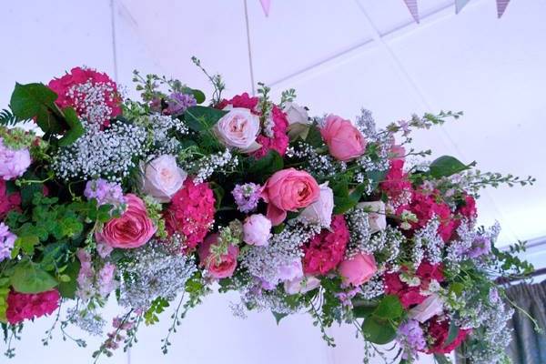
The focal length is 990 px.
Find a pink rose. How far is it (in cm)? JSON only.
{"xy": [128, 227], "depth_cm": 166.3}
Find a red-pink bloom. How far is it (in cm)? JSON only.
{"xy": [88, 95], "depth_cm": 170.7}
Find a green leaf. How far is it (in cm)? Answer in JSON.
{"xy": [37, 106], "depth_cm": 164.7}
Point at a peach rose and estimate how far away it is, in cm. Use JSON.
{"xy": [288, 193], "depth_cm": 180.7}
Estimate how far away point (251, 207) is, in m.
1.83
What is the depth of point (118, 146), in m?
1.67
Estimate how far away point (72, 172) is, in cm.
164.5
